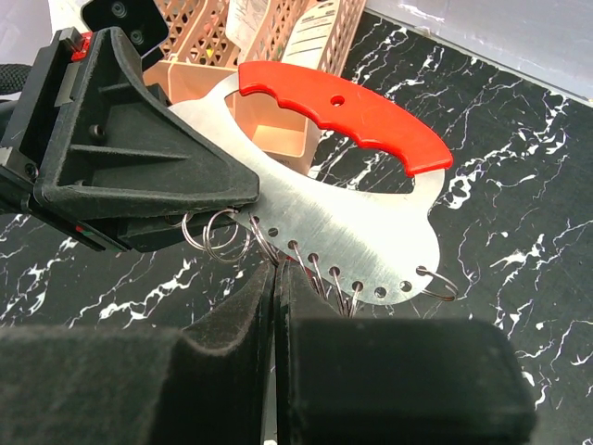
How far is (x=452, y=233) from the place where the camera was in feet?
1.215

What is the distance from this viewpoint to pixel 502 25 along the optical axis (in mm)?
438

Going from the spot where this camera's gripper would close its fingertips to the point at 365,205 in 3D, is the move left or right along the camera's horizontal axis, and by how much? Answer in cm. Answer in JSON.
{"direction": "right", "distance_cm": 3.5}

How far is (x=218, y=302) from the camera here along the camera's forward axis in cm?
37.4

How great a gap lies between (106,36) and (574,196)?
429mm

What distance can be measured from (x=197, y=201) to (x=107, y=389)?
0.396ft

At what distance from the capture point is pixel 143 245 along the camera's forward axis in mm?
180

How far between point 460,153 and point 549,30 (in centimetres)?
17.3

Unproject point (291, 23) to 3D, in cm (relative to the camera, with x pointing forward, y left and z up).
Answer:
(48.8, 0.8, 27.3)

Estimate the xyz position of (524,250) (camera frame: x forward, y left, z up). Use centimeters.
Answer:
(35.3, -22.3, -2.4)

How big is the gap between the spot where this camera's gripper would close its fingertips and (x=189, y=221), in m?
0.047

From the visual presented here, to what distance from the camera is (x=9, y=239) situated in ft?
1.448

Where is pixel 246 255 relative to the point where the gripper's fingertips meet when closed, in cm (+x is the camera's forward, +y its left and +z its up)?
(24.2, 4.6, -1.5)

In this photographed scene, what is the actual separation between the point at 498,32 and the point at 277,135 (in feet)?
0.991

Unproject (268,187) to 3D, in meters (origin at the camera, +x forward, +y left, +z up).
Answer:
(0.155, 0.012, 0.016)

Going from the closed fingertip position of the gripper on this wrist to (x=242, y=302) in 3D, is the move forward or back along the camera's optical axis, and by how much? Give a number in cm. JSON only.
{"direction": "back", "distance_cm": 5.3}

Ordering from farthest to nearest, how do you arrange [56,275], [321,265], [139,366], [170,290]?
[56,275]
[170,290]
[321,265]
[139,366]

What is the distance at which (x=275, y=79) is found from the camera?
16.7 centimetres

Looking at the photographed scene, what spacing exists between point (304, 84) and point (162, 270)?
298mm

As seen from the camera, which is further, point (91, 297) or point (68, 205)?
point (91, 297)

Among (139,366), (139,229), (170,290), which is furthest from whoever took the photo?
(170,290)

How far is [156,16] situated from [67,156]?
130 millimetres

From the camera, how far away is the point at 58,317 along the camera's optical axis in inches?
15.38

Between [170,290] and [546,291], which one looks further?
[170,290]

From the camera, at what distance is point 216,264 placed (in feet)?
1.282

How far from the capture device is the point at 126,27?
21.5 centimetres
